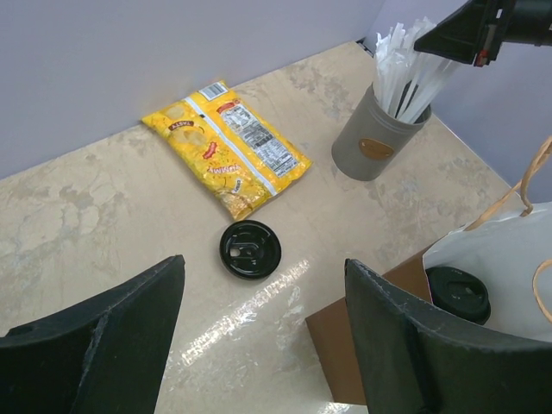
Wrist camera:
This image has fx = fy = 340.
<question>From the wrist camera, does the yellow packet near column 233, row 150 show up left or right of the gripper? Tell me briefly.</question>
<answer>Confirmed: left.</answer>
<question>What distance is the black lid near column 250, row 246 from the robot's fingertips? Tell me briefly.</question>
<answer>The fingertips are 13.7 inches from the black lid near column 250, row 246.</answer>
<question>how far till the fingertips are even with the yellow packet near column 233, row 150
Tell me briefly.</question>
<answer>Roughly 13.9 inches.</answer>
